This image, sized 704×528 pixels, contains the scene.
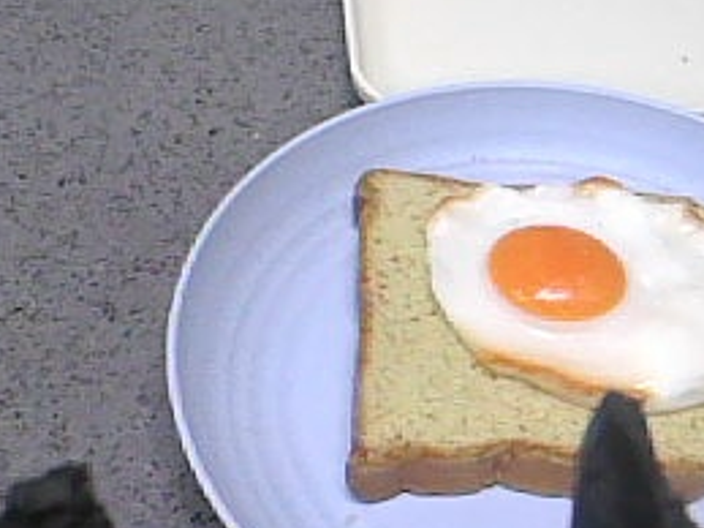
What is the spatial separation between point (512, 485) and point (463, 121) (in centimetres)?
13.7

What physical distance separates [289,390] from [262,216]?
0.059 m

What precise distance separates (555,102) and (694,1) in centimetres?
12.3

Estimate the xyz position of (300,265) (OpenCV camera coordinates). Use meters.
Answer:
(-0.016, 0.000, 0.420)

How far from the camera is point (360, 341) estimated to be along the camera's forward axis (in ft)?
1.257

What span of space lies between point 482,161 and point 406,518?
138 millimetres

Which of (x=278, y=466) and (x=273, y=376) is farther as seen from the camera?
(x=273, y=376)

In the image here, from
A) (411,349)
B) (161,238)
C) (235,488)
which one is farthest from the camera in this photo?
(161,238)

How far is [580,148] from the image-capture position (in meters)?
0.454

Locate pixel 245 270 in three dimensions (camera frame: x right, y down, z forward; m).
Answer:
(-0.032, 0.002, 0.407)

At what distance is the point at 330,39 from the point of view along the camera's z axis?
51.7 cm

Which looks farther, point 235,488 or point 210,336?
point 210,336

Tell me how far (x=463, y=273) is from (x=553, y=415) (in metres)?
0.052

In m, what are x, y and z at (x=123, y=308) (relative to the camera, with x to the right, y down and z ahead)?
(-0.072, 0.014, 0.419)

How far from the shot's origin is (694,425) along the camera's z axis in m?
0.363

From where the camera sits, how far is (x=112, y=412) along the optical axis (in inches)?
15.36

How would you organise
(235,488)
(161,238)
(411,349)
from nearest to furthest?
(235,488) → (411,349) → (161,238)

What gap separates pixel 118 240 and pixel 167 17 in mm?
123

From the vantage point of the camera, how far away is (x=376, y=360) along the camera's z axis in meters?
0.376

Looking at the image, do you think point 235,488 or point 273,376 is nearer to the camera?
point 235,488

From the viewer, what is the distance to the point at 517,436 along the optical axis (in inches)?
14.11

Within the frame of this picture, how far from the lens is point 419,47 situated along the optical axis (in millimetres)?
514

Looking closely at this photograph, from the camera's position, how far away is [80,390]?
1.297ft
